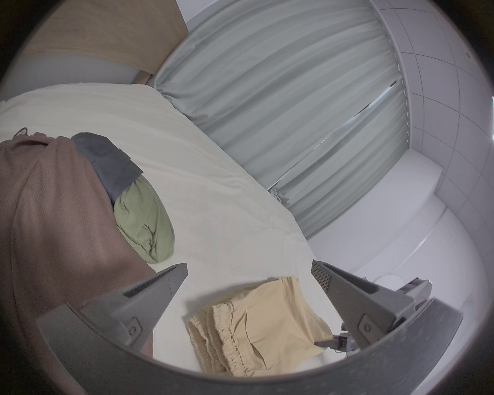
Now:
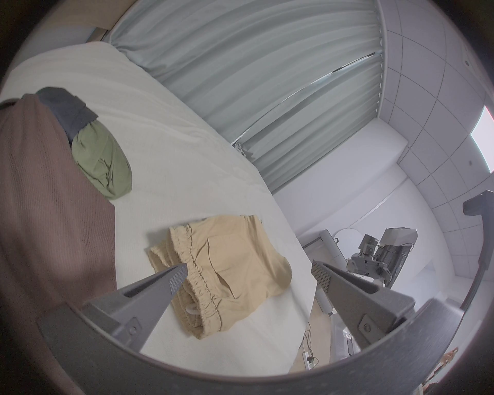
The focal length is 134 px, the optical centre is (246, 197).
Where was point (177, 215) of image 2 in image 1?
[216, 281]
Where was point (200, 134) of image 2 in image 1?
[239, 183]
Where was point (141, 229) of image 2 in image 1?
[180, 296]
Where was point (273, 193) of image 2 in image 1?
[309, 238]
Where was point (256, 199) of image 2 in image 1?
[293, 251]
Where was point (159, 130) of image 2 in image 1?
[202, 184]
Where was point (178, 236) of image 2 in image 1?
[220, 315]
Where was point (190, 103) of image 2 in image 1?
[229, 151]
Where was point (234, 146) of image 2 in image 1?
[270, 191]
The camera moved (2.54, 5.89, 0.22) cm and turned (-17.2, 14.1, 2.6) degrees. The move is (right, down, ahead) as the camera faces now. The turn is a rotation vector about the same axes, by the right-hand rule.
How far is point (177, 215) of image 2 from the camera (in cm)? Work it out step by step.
Match in image 1: (216, 281)
Lens distortion: too large to triangulate
Depth: about 25.0 cm
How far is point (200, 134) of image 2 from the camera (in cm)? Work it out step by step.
Match in image 1: (239, 183)
Lens distortion: too large to triangulate
Depth: about 67.8 cm
